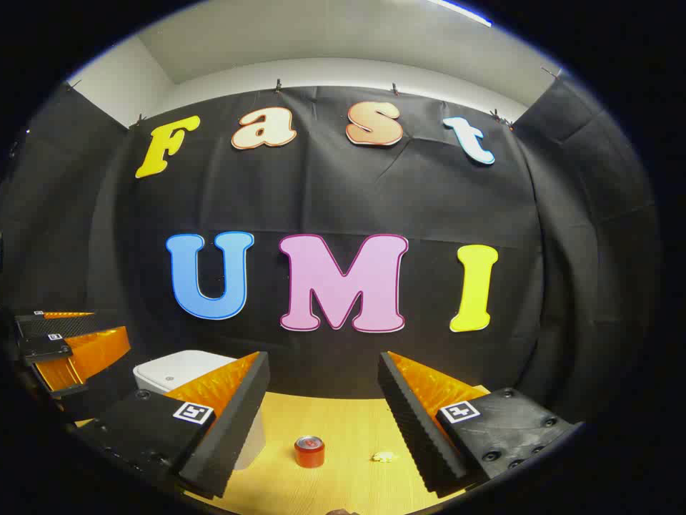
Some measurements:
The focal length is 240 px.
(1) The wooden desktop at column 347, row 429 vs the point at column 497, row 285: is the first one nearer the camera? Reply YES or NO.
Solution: YES
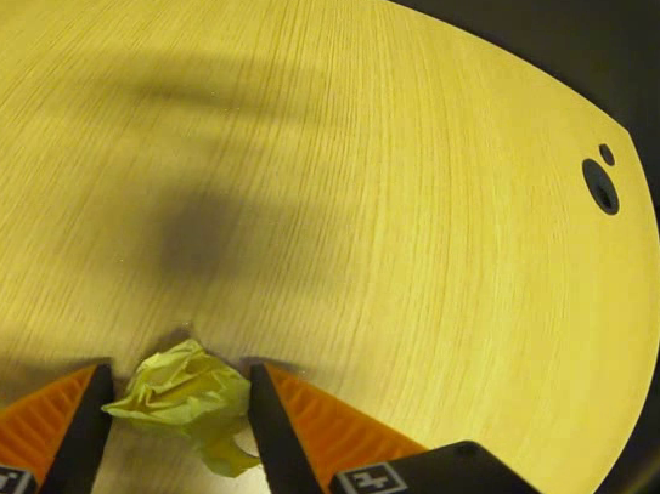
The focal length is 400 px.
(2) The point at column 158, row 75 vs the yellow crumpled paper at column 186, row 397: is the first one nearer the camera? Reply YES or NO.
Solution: NO
